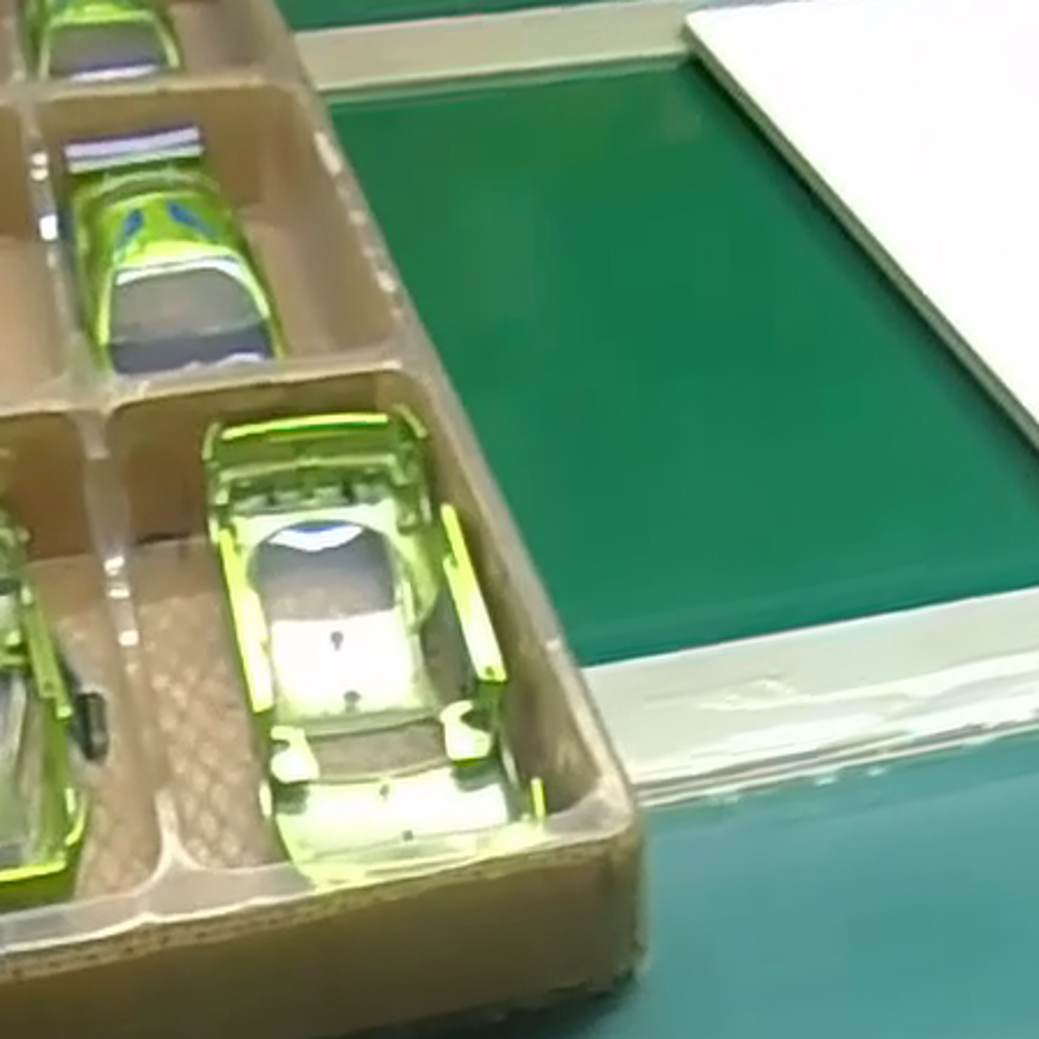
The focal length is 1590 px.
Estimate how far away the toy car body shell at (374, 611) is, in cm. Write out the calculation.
Opposite edges: (311, 413), (410, 848)
True size ≈ 10.0 cm
Apparent size = √((410 − 311)² + (848 − 413)²) = 446 px
Depth = focal length × true size ÷ apparent size = 1590 × 10.0 ÷ 446 = 35.7 cm
